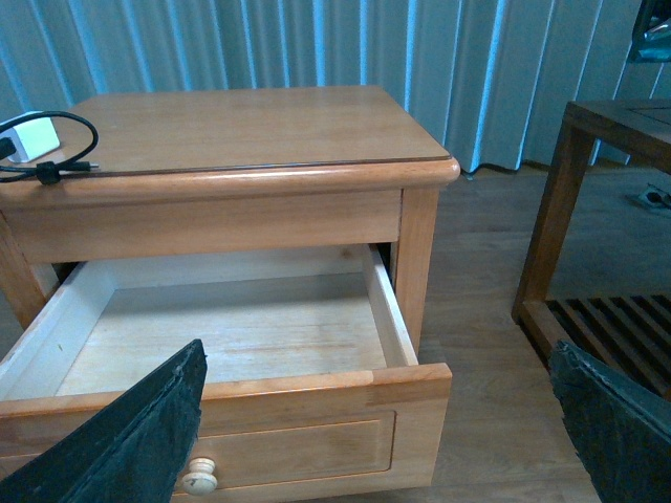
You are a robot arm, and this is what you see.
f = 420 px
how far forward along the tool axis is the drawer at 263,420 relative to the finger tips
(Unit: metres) 0.120 m
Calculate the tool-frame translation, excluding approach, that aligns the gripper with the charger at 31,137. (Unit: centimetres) left 29.5 cm / down 2.8 cm
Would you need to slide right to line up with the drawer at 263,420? nope
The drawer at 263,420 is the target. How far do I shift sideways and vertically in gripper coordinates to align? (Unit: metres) left 0.060 m / down 0.178 m
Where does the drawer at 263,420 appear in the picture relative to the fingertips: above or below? below
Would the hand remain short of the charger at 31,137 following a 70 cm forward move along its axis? nope
